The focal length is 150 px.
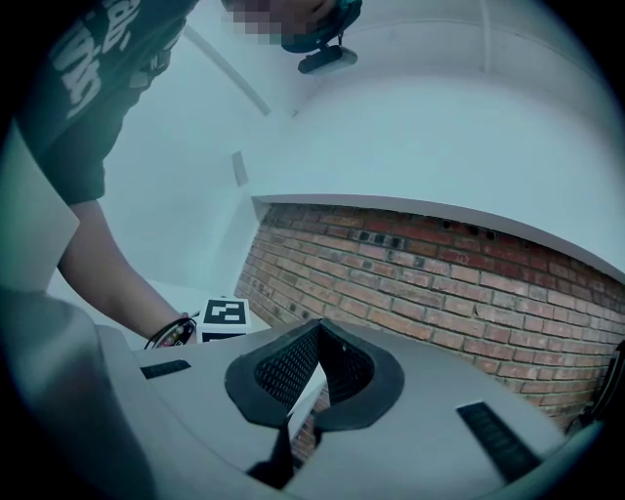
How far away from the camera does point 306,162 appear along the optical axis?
75.3 cm

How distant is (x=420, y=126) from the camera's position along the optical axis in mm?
475

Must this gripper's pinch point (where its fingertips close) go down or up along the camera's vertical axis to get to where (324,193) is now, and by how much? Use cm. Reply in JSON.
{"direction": "up", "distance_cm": 28.9}

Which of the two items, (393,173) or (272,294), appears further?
(272,294)

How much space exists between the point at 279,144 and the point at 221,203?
25.70 inches

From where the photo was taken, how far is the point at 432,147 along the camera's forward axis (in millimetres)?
425

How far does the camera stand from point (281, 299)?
71.5 centimetres

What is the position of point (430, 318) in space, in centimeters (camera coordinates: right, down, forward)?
(38.7, 23.7, 39.3)

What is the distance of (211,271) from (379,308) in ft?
3.162

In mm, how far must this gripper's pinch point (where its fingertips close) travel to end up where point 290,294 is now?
627

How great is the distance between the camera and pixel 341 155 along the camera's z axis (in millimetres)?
639

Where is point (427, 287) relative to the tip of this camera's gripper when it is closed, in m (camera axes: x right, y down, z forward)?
(0.397, 0.083, 0.323)

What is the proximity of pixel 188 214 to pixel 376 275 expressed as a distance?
3.448 feet

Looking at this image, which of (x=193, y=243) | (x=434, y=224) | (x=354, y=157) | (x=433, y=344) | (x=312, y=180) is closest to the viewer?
(x=433, y=344)

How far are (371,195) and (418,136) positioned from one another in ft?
1.257

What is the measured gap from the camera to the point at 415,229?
508 millimetres

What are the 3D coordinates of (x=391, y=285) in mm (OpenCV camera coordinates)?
(280, 136, 496)

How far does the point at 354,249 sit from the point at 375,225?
0.459 feet

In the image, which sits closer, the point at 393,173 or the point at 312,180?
the point at 393,173

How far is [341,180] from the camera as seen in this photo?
58.9 centimetres

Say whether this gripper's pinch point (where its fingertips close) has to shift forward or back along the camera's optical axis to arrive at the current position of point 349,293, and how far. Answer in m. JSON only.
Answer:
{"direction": "forward", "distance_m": 0.458}

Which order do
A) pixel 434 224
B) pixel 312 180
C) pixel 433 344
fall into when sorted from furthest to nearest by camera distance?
pixel 312 180 → pixel 434 224 → pixel 433 344

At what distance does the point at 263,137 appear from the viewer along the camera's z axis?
0.945 m

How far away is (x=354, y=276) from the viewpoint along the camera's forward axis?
0.575 meters

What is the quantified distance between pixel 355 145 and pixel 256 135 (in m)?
0.786

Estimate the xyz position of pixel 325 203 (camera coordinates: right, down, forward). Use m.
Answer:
(0.053, -0.217, 0.693)

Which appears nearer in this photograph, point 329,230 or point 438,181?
point 438,181
